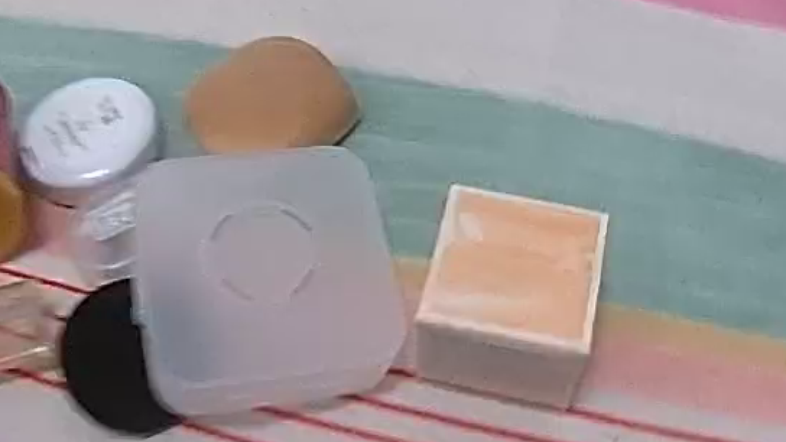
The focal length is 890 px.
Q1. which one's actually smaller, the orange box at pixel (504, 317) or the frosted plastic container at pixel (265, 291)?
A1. the orange box

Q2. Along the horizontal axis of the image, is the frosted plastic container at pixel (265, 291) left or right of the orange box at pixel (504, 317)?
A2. left

